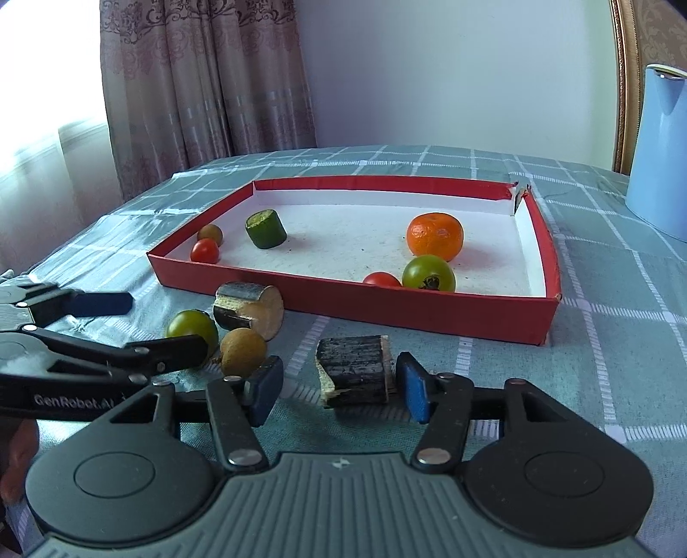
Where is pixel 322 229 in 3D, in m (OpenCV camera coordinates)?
(-0.019, -0.057, 0.315)

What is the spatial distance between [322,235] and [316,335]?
0.433 ft

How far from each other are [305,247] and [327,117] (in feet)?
3.98

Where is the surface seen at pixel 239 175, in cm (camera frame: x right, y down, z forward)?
(-19.1, -20.8, 55.9)

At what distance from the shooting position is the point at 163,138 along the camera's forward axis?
2.862 ft

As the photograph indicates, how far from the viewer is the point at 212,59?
0.86 meters

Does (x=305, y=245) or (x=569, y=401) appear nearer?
(x=569, y=401)

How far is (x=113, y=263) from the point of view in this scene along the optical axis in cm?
33.0

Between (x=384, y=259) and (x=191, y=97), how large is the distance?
971 mm

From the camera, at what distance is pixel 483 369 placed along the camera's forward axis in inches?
6.24

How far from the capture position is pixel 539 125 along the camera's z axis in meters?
0.81

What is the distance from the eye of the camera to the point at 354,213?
1.105 ft

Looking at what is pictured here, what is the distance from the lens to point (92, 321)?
233mm

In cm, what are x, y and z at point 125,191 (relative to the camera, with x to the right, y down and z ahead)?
(-65.6, -28.8, 78.5)

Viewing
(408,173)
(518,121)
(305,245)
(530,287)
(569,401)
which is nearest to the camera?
(569,401)

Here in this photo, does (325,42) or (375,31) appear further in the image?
(325,42)

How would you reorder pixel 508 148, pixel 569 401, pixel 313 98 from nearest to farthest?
pixel 569 401 → pixel 508 148 → pixel 313 98

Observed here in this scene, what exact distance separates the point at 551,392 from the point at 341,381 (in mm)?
112

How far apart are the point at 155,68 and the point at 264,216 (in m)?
0.94

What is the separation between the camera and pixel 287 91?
1205 mm

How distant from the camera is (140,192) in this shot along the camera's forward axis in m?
0.84

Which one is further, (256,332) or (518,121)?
(518,121)

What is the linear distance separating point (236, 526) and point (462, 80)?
3.944 feet
